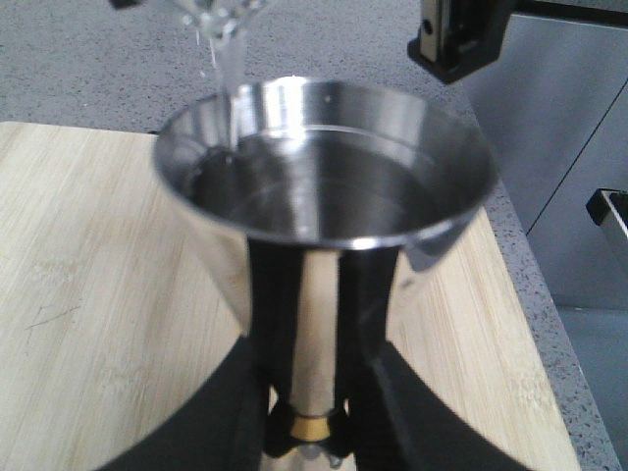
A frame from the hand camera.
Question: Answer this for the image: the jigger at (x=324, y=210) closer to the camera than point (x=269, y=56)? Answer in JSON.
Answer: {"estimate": true}

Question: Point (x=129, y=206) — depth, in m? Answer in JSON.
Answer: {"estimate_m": 0.241}

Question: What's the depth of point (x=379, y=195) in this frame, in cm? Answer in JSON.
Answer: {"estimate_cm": 10.6}

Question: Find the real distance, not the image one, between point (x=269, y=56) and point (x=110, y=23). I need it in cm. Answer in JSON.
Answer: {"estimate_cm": 13.5}

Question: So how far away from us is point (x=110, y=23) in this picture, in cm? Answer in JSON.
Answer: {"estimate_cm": 40.6}

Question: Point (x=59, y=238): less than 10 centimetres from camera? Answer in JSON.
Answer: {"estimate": false}

